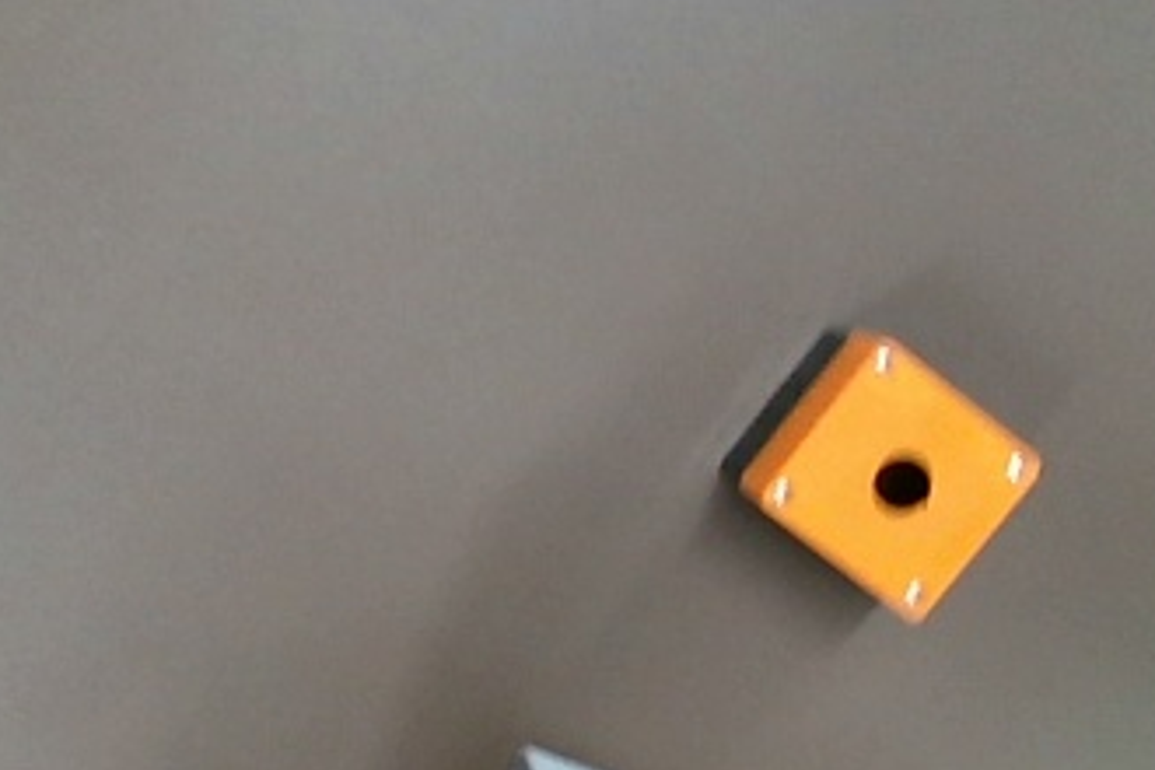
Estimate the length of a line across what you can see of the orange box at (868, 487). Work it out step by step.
Physical size ≈ 7.3 cm
Edge pixels: (818, 552), (947, 387)
Apparent size = √((947 - 818)² + (552 - 387)²) = 209 px
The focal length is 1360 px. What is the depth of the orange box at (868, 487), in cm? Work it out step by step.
Depth = focal length × physical size / apparent size = 1360 × 7.3 / 209 = 47.5 cm
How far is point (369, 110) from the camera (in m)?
0.500
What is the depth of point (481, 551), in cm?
53.3
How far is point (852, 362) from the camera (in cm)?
48.1
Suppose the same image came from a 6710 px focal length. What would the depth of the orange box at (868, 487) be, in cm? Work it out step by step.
Depth = focal length × physical size / apparent size = 6710 × 7.3 / 209 = 234.4 cm
